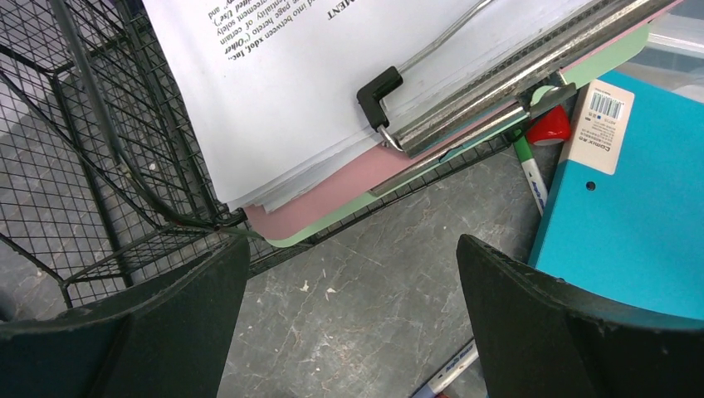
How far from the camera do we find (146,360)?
0.076 metres

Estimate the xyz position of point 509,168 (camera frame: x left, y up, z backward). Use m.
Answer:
(-0.145, 0.030, -0.342)

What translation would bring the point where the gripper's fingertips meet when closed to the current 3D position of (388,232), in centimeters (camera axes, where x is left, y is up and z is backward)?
(-3.1, -1.2, -19.3)

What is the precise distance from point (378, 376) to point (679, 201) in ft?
0.995

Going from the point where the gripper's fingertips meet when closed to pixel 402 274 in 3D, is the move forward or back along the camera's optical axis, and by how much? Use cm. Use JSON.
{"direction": "forward", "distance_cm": 18.7}

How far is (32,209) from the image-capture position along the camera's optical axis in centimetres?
37.5

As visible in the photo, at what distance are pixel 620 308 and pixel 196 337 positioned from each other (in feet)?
0.345

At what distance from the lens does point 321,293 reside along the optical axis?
340 mm

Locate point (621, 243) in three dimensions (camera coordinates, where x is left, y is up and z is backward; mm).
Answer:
(-221, -36, -298)

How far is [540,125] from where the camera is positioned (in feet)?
1.037

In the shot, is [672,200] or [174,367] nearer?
[174,367]

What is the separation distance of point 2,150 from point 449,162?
0.476 meters

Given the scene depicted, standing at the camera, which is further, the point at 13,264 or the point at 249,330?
the point at 13,264

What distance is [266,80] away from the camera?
13.7cm

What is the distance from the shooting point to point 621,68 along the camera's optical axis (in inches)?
12.53

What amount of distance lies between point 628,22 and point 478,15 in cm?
3.9

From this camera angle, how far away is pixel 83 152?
1.230 feet

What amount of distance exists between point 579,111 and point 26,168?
1.826ft

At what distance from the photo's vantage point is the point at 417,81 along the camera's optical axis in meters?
0.114

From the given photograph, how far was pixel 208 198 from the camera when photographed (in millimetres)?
358

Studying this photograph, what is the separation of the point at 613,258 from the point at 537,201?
7.5cm

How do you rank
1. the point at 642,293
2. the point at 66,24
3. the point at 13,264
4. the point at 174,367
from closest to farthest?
1. the point at 174,367
2. the point at 66,24
3. the point at 642,293
4. the point at 13,264

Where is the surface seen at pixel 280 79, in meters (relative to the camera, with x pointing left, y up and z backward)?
(0.029, 0.046, -0.136)

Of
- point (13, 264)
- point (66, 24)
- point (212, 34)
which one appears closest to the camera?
point (66, 24)

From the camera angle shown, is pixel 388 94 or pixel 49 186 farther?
pixel 49 186

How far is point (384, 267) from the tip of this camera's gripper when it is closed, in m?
0.196

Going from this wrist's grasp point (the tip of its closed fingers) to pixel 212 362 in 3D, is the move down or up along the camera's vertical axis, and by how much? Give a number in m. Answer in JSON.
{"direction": "down", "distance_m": 0.032}
